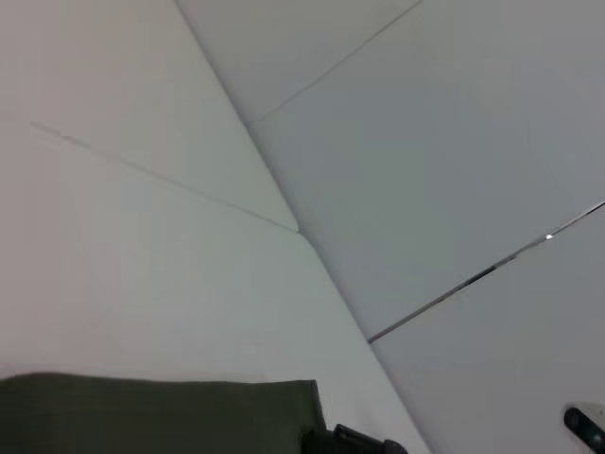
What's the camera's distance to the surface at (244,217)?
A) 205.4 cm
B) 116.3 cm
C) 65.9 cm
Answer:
C
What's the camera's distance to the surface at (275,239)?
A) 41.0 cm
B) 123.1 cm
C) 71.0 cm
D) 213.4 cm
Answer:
C
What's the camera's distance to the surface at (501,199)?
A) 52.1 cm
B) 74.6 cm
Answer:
B
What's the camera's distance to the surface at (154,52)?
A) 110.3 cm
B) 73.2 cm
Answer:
B
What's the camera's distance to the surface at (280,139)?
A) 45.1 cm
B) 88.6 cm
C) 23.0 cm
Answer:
B
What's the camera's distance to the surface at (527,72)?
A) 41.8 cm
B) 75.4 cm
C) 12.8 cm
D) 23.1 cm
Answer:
B
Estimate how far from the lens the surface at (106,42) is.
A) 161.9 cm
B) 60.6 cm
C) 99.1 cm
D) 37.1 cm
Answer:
B
